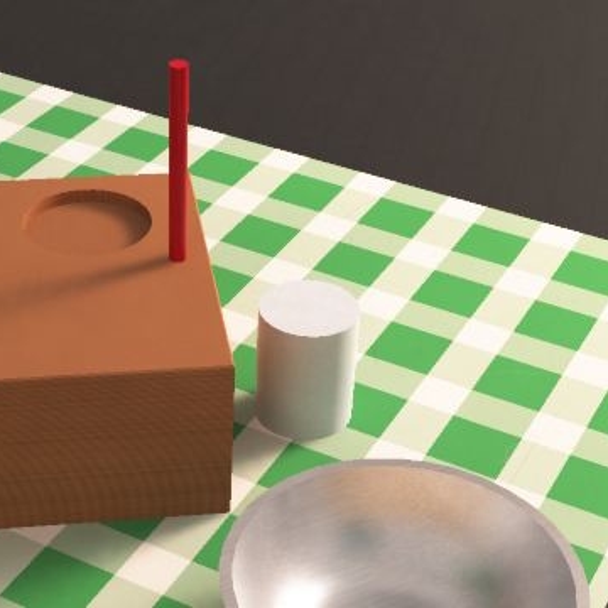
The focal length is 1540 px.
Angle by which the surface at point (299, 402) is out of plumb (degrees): 0°
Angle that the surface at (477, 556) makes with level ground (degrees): 52°
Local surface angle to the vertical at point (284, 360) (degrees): 0°
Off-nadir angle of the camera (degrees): 56°
